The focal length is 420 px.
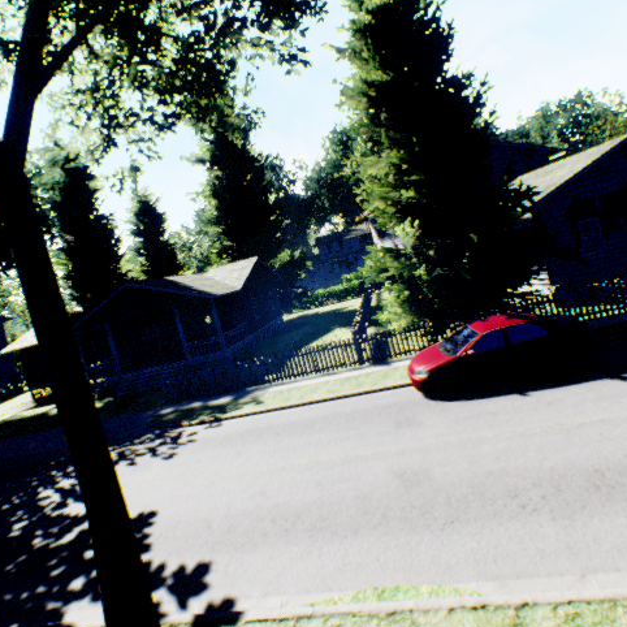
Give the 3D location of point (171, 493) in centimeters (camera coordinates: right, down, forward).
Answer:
(-361, 447, 1055)

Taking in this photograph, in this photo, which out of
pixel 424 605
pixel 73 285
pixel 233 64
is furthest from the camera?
pixel 73 285

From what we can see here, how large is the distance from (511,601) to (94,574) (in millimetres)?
7135

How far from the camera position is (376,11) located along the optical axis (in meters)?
14.4

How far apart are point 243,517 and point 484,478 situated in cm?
471

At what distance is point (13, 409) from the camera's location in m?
31.1

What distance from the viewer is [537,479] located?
784 cm

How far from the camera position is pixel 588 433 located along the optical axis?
8902 mm

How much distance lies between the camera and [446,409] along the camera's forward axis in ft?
38.3

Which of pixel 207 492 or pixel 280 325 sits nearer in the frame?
pixel 207 492

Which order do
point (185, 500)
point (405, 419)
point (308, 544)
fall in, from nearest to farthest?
point (308, 544) → point (185, 500) → point (405, 419)

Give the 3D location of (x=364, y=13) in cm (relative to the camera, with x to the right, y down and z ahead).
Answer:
(184, -1090, 1445)

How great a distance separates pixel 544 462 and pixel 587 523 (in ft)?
5.71

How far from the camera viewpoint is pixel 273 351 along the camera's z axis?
1055 inches

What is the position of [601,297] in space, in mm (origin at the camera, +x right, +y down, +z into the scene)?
(10512, -686, 16361)

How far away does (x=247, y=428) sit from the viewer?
45.7 ft

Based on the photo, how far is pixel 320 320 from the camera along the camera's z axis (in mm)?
36690

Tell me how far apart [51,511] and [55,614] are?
4820 millimetres

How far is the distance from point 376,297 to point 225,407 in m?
29.6

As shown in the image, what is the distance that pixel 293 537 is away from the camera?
25.4 feet

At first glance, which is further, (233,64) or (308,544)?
(308,544)

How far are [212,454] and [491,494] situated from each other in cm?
770

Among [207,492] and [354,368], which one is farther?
[354,368]
